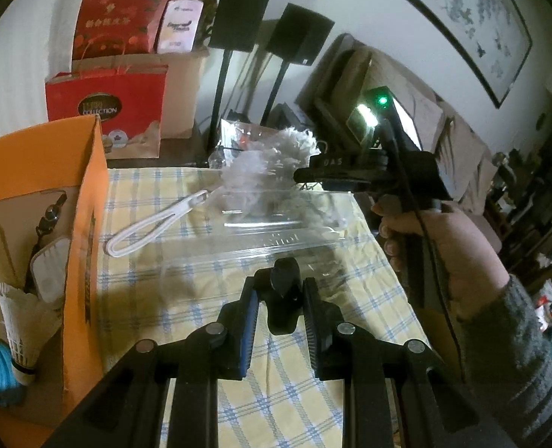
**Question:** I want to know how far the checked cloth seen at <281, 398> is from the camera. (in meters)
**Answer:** The depth is 0.161 m.

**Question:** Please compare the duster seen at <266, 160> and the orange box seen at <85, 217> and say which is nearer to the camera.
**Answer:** The nearer one is the orange box.

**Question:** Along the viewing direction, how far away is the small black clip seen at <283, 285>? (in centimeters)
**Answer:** Around 11.5 cm.

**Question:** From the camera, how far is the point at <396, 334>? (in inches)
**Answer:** About 9.5 in from the camera.

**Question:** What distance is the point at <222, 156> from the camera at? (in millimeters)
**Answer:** It's roughly 538 mm from the lens.

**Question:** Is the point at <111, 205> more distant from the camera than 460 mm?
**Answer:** no

